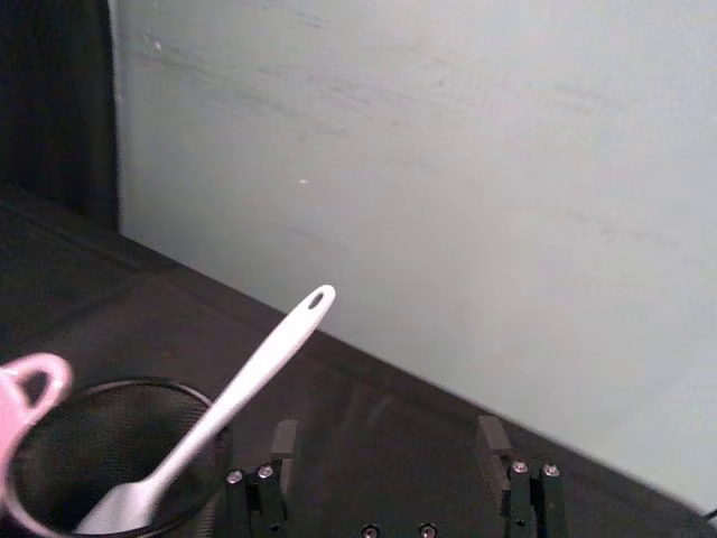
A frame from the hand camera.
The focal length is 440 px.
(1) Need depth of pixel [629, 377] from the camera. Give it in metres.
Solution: Its depth is about 0.684 metres.
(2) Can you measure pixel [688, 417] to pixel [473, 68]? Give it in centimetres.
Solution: Just about 61.9 centimetres.
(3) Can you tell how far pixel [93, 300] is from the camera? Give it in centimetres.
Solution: Around 42.1 centimetres.
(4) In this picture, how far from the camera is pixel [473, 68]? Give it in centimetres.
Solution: Its depth is about 59.9 centimetres.
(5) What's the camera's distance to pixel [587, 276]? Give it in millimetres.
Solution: 648 millimetres.
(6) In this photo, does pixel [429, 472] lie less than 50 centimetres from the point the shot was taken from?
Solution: yes
